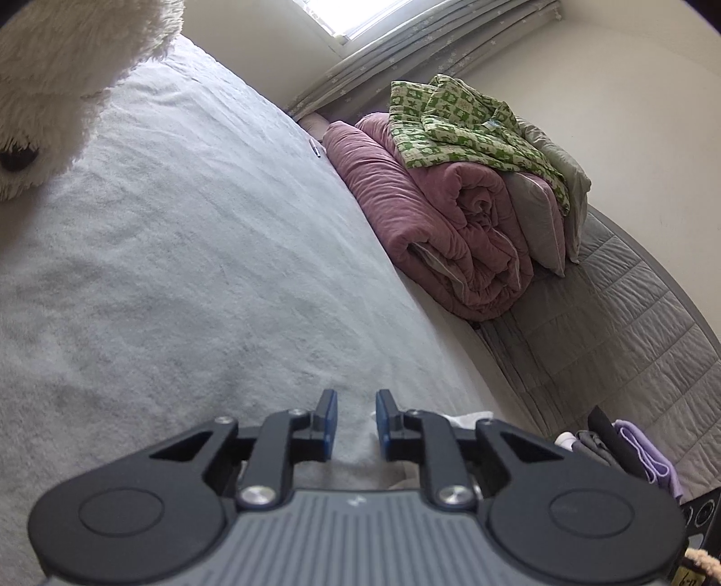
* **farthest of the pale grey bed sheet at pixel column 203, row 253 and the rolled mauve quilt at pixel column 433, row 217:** the rolled mauve quilt
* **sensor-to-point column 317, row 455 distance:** 99 millimeters
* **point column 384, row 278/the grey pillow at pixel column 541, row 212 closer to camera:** point column 384, row 278
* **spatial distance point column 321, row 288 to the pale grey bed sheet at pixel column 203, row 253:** 119 millimeters
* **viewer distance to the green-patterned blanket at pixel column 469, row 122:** 747 millimeters
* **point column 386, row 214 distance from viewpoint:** 651 millimeters
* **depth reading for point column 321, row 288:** 276 millimeters
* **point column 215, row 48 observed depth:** 1283 millimeters
